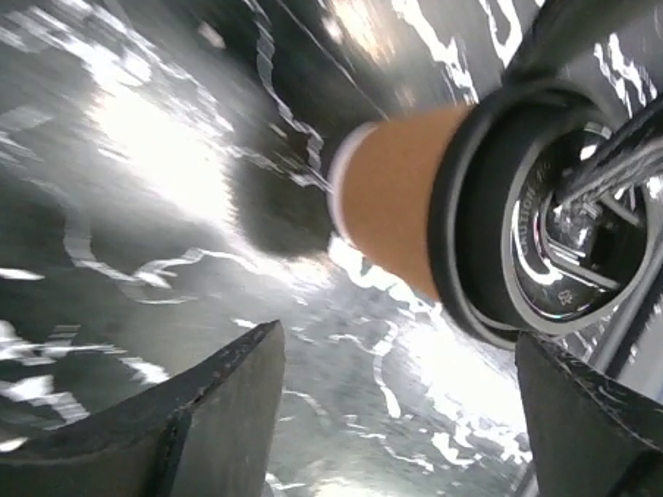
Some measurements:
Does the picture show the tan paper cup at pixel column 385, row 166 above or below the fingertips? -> Above
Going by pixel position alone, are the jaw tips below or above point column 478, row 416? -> Above
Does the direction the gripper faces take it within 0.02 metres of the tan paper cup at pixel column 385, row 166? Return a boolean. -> True
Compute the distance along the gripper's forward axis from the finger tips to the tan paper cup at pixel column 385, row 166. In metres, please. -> 0.072
